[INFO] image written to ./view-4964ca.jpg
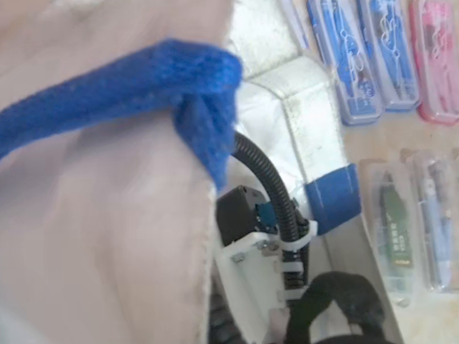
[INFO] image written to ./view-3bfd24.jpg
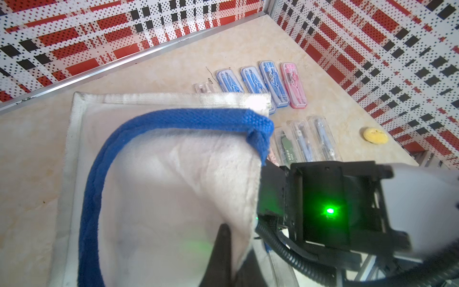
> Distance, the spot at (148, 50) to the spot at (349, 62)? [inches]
26.5 inches
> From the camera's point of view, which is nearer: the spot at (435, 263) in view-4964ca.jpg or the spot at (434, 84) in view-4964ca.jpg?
The spot at (435, 263) in view-4964ca.jpg
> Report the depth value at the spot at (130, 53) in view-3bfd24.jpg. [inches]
19.1 inches
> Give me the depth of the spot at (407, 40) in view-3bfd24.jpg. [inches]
17.3 inches
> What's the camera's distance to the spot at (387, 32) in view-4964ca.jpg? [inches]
19.5 inches
